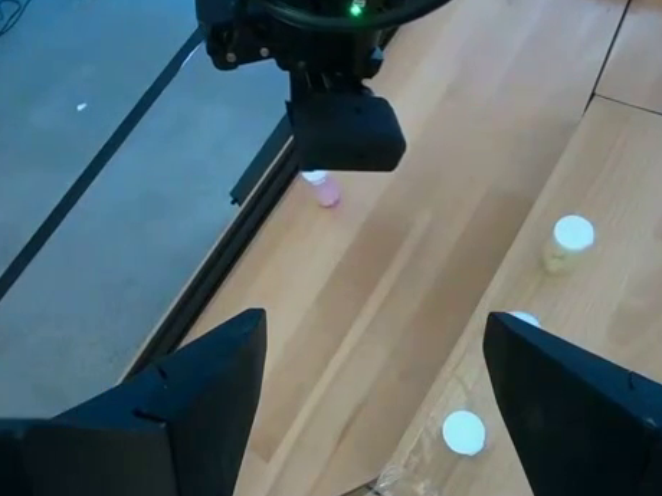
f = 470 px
The camera is separated from point <199, 39> by 1.90 metres.
The estimated depth of point <415, 236> from the camera is 0.47 metres.
Out of point <6, 13> and point <81, 88>, the one further from the camera is point <6, 13>.
In this image, the depth of point <340, 62> is roughly 0.29 metres.
